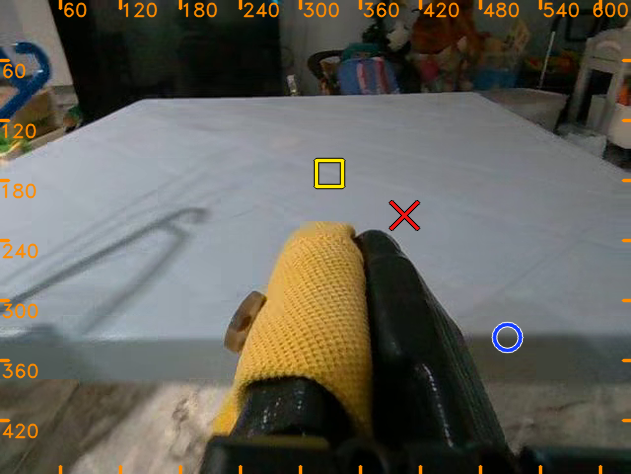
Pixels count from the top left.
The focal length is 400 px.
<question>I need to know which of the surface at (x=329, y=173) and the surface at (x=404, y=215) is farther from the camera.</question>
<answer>the surface at (x=329, y=173)</answer>
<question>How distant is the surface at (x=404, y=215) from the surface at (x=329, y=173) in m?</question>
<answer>Roughly 0.124 m.</answer>
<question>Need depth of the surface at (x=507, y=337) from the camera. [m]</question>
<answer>Depth: 0.223 m.</answer>
